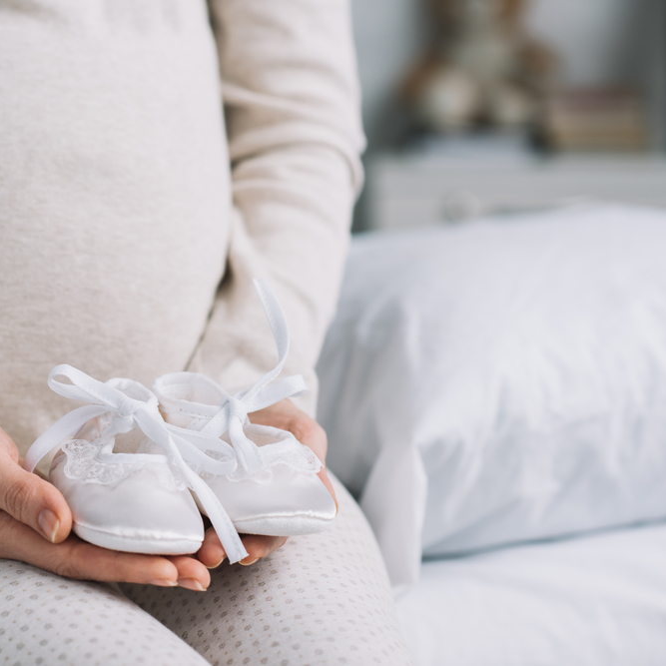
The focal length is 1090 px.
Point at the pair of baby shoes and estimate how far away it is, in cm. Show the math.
Location: (184, 459)
Endpoints: (28, 453), (322, 465)
Size in the image = √((322 − 28)² + (465 − 453)²) = 294 px
True size ≈ 14.5 cm
Distance from the camera = focal length × true size / size in the image = 1090 × 14.5 / 294 = 53.8 cm
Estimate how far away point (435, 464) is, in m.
0.710
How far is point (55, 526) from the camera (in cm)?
50.6
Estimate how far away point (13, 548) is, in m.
0.532
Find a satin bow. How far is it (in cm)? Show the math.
Location: (155, 428)
Endpoints: (47, 380), (247, 552)
Size in the image = √((247 − 47)² + (552 − 380)²) = 264 px
True size ≈ 13.2 cm
Distance from the camera = focal length × true size / size in the image = 1090 × 13.2 / 264 = 54.5 cm
